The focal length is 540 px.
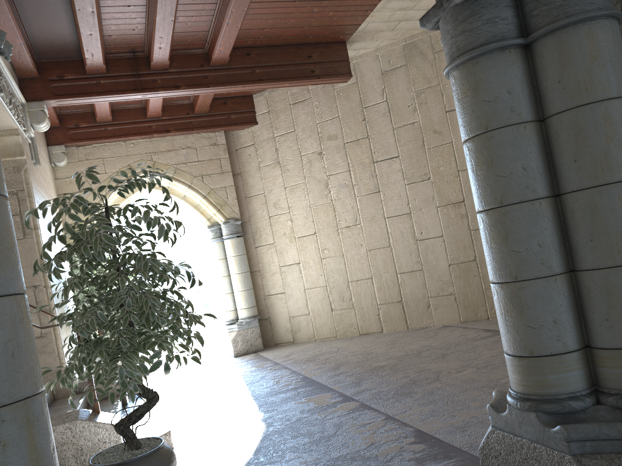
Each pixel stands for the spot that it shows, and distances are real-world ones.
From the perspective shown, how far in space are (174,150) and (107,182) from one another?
3.04ft

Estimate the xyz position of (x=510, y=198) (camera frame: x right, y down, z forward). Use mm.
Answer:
(598, -178, 1613)

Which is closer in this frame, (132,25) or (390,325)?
(132,25)

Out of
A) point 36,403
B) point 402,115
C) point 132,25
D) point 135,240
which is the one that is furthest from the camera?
point 402,115

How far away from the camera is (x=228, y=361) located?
262 inches

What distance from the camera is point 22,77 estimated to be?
4.88 m

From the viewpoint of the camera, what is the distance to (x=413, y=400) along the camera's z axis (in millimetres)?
3490

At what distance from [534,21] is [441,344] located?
12.8 feet

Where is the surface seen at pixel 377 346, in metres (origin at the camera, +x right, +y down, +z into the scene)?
(0.70, 0.94, 5.69)

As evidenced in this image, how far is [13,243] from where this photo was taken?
125 cm

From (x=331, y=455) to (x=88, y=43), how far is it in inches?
151

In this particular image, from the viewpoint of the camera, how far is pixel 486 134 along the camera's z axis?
164cm

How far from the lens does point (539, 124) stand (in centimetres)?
162

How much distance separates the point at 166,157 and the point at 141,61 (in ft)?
5.69

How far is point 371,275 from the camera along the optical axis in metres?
6.58

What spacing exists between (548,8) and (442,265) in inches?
189

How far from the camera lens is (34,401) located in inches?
47.5

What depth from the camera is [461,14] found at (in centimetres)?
164

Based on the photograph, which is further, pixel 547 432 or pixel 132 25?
pixel 132 25

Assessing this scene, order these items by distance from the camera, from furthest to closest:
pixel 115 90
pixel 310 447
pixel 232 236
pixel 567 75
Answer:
pixel 232 236 → pixel 115 90 → pixel 310 447 → pixel 567 75

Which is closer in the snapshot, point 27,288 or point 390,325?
point 27,288

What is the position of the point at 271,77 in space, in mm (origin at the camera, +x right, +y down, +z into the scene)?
(-411, -1893, 5650)

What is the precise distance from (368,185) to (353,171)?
0.27 metres
